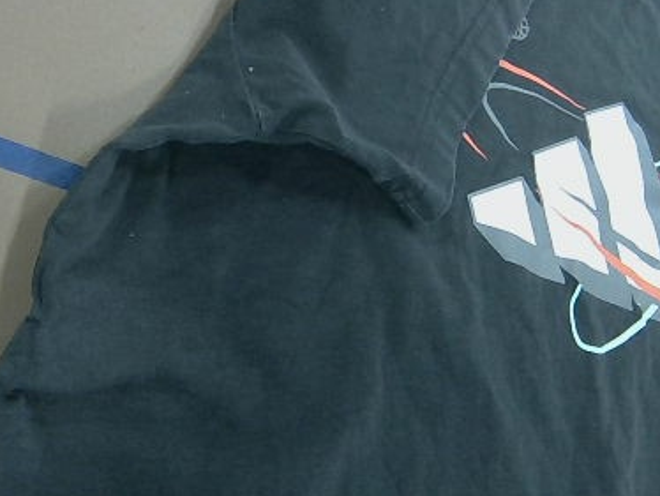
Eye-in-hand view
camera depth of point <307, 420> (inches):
11.9
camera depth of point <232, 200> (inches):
12.0
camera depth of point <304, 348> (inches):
12.1
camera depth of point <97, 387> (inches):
10.3
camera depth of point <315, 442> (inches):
11.8
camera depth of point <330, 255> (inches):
12.7
